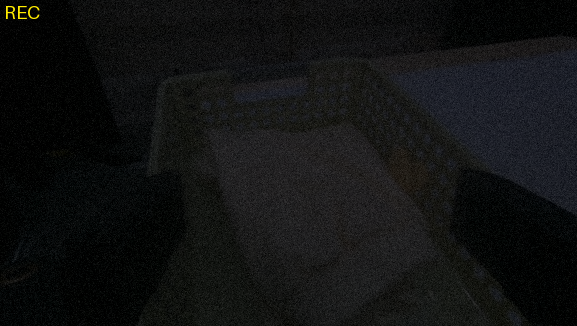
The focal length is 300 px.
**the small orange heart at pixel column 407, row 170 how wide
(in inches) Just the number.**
0.8

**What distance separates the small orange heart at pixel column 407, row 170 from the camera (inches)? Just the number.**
9.4

